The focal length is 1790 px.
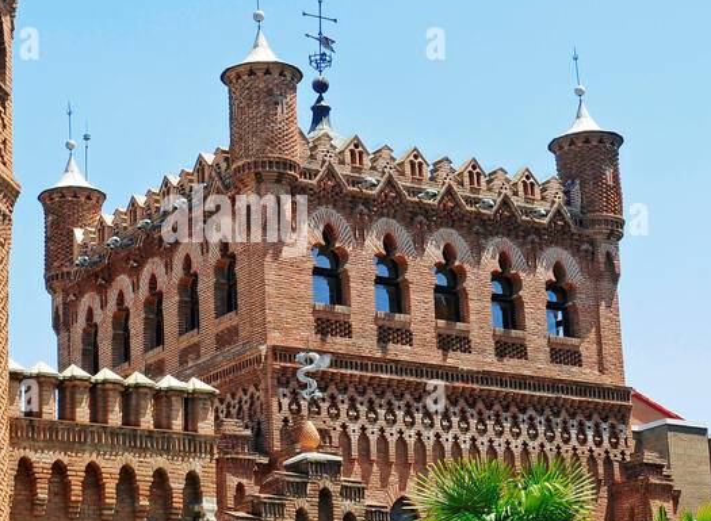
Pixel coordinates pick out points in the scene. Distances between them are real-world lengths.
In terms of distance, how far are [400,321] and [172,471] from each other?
10.2m

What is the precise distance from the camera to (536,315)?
4161 cm

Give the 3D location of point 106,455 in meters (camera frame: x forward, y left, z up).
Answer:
(29.61, 4.14, -3.24)

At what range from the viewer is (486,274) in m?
41.2

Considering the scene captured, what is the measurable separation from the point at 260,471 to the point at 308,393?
2.13 meters

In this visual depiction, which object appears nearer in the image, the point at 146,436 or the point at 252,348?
the point at 146,436

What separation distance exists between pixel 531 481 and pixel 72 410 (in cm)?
762

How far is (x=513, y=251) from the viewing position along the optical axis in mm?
41849

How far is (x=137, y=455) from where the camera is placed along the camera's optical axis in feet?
98.3

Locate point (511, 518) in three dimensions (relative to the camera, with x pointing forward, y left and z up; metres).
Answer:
(26.59, -2.29, -3.81)

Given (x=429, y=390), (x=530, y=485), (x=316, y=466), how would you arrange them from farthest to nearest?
1. (x=429, y=390)
2. (x=316, y=466)
3. (x=530, y=485)

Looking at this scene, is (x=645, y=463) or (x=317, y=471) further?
(x=645, y=463)

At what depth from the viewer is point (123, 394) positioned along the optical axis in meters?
30.3

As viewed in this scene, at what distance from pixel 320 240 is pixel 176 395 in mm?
8776

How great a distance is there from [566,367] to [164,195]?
10105 mm

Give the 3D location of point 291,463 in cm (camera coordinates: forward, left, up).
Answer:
(3270, 116, -371)

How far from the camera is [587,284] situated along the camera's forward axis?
42.7 m

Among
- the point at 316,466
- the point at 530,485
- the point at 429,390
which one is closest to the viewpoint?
the point at 530,485

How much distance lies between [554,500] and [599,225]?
17267 mm

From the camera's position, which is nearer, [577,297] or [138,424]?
[138,424]

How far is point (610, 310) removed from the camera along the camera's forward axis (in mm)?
42771

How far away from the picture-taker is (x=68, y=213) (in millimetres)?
45969

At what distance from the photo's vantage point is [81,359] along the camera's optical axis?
1760 inches
